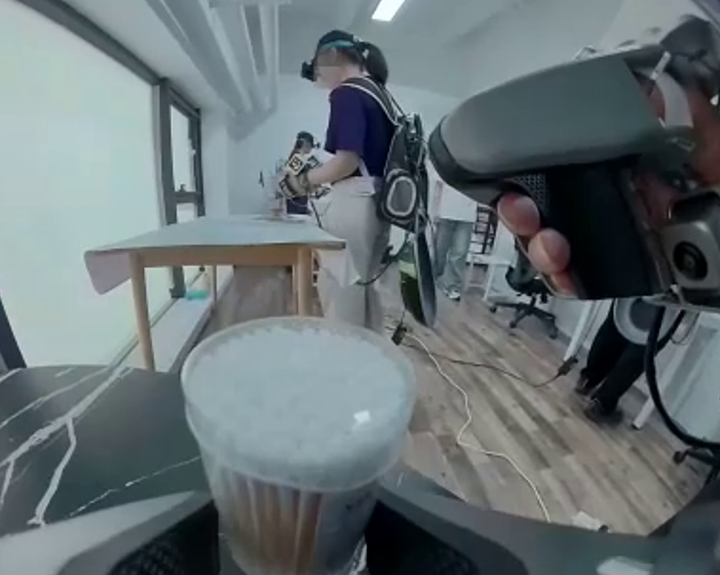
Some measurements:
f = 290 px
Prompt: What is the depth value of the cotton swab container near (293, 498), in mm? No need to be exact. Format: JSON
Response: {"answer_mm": 47}

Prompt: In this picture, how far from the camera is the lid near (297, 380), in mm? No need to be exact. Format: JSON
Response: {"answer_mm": 60}

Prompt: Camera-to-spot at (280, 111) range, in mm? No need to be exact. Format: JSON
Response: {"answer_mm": 3483}

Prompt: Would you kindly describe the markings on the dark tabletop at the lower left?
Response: It has white, branching, marble-like veins running across it.

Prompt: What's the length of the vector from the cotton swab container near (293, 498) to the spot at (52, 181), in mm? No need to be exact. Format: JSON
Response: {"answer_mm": 1425}

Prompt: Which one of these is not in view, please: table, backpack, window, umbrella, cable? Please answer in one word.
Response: Umbrella

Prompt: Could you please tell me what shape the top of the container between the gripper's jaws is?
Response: The top of the container is round.

